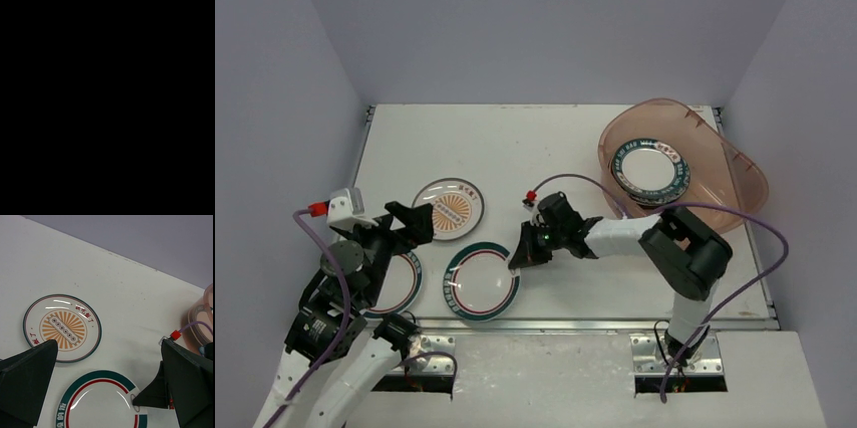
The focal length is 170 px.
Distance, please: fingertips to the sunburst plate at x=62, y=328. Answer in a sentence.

The sunburst plate at x=62, y=328 sits 33.8 cm from the gripper's fingertips.

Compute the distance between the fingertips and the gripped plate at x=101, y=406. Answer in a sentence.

Measured from the fingertips, the gripped plate at x=101, y=406 is 31.1 cm away.

